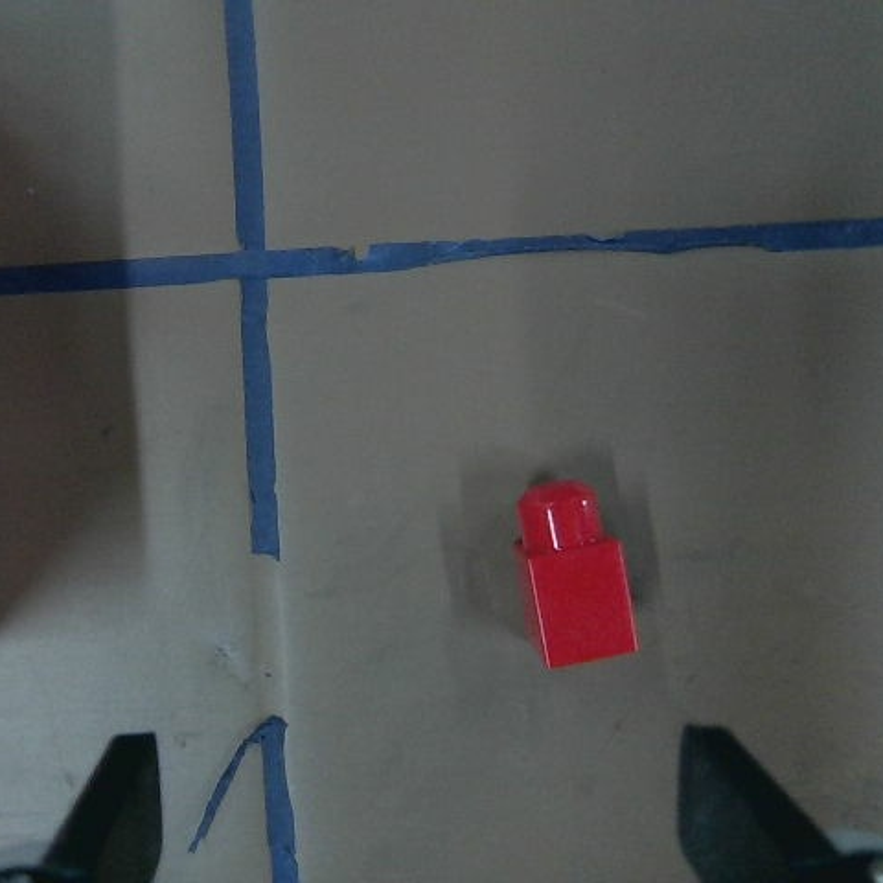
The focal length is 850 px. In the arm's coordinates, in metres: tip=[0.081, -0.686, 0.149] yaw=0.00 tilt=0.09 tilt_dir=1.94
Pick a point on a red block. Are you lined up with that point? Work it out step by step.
Red block: at (580, 593)
Going straight down, the gripper lands at: (400, 598)
Error right in the image: about 0.058 m
Error up in the image: about 0.007 m
Image right, in the arm's axes = (cos(yaw), sin(yaw)) = (cos(0.00), sin(0.00)) = (1.000, 0.000)
Image up, in the arm's axes = (-sin(yaw), cos(yaw)) = (0.000, 1.000)
Move = error right * image right + error up * image up = 0.058 * (1.000, 0.000) + 0.007 * (0.000, 1.000) = (0.058, 0.007) m
Target = tip + move = (0.081, -0.686) + (0.058, 0.007) = (0.139, -0.679) m
Distance to move = sqrt(0.058^2 + 0.007^2) = 0.058 m
Lined up (within 0.02 m)? 0.058 >= 0.02, so no
